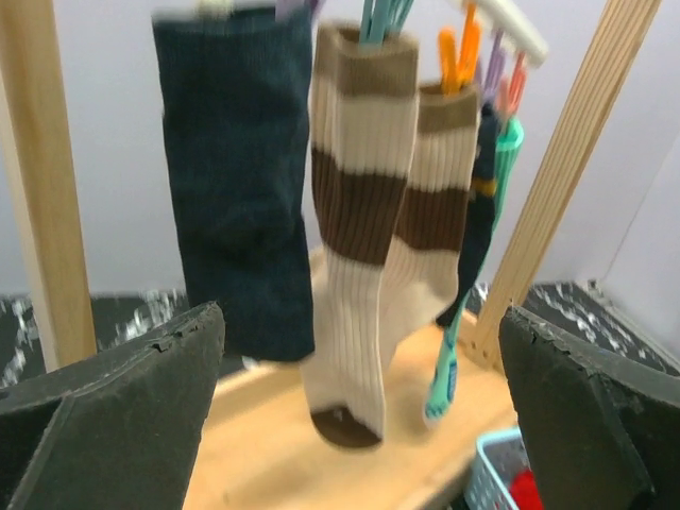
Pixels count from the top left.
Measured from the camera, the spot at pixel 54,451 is 7.1 cm away.
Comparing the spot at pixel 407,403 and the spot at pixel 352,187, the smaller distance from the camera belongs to the spot at pixel 352,187.
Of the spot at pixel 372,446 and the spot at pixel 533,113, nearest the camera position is the spot at pixel 372,446.
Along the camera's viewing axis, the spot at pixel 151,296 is 71.7 cm out.
